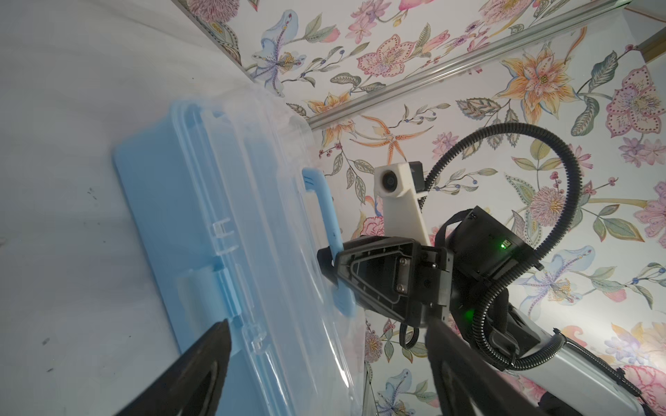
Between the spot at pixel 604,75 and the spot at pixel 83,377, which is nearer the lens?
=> spot at pixel 83,377
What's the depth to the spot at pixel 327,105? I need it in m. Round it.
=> 0.75
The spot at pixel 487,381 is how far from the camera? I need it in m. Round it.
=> 0.06
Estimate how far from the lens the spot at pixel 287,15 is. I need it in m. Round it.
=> 0.42
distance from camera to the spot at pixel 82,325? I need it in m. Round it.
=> 0.14
